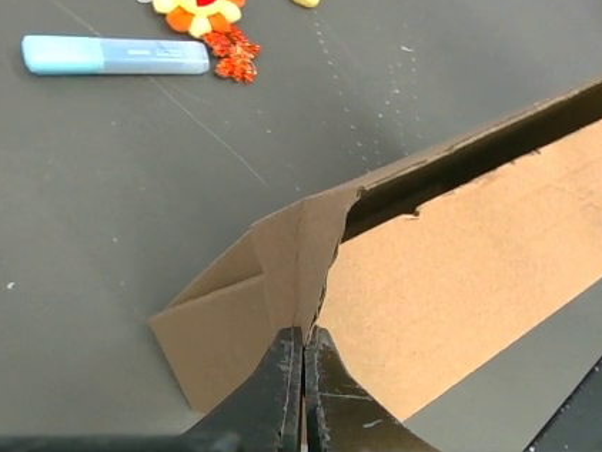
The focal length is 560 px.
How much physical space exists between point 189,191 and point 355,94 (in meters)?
0.17

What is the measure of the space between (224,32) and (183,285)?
0.631ft

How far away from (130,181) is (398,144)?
0.21 metres

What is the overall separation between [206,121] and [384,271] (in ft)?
0.82

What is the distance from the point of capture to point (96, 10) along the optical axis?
1.292 ft

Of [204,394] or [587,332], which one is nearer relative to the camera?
[204,394]

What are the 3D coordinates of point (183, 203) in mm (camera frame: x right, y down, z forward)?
(-77, -14, 366)

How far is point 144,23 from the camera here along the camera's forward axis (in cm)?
40.5

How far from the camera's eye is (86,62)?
0.36m

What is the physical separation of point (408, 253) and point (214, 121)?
9.74 inches

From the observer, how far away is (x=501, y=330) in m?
0.20

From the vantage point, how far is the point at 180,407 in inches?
12.47

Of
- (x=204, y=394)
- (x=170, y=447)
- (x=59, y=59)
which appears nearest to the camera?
(x=170, y=447)

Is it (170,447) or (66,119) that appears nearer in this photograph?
(170,447)

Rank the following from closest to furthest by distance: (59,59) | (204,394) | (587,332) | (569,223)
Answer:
1. (569,223)
2. (204,394)
3. (59,59)
4. (587,332)

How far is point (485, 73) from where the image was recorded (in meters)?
0.53

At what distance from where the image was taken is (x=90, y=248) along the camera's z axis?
0.33 m

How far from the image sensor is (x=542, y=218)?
0.21 m

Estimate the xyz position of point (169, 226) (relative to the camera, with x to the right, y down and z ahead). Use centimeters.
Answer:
(-8.4, 0.0, 35.6)

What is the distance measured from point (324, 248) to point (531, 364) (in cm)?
35.2

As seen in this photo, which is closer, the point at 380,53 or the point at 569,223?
the point at 569,223

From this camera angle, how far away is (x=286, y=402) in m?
0.09

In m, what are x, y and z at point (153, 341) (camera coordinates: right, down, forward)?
(-0.087, 0.068, 0.325)
